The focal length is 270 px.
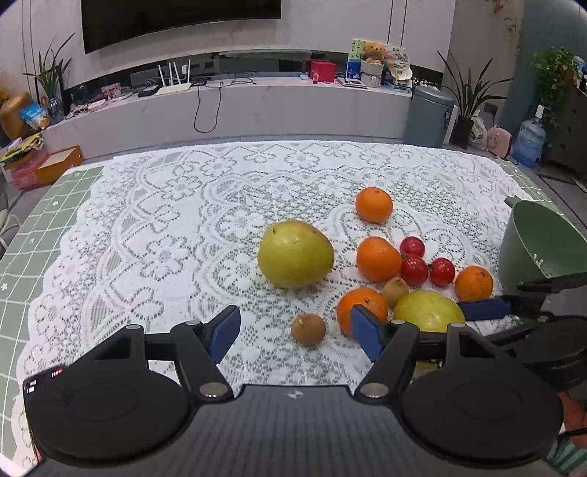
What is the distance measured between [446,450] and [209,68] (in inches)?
70.14

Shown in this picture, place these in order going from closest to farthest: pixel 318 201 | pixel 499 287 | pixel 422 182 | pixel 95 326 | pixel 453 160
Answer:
1. pixel 95 326
2. pixel 499 287
3. pixel 318 201
4. pixel 422 182
5. pixel 453 160

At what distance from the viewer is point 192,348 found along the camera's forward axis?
0.080 m

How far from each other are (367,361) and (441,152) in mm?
511

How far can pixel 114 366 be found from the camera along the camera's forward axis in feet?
0.200

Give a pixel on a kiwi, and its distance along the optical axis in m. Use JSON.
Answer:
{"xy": [308, 328], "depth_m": 0.209}

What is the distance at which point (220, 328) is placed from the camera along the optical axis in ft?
0.366

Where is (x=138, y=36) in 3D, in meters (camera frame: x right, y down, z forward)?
(-0.930, -1.239, 1.061)

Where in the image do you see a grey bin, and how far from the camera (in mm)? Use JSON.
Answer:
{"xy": [429, 114], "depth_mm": 1243}

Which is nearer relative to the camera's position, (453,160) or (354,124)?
(453,160)

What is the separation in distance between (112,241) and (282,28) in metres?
1.571

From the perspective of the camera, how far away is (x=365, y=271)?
0.254m

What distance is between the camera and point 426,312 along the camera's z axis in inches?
7.14

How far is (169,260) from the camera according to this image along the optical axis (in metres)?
0.275

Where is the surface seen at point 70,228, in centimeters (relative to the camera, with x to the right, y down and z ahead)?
(-33.2, -2.5, 30.4)

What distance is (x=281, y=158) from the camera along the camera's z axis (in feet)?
1.457

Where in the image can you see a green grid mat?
(48, 220)

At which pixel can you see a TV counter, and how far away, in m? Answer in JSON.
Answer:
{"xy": [239, 99], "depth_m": 1.293}

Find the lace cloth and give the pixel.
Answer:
(183, 239)

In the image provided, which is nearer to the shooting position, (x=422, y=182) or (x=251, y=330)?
(x=251, y=330)

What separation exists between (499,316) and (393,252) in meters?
0.118

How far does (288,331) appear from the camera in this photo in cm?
22.7
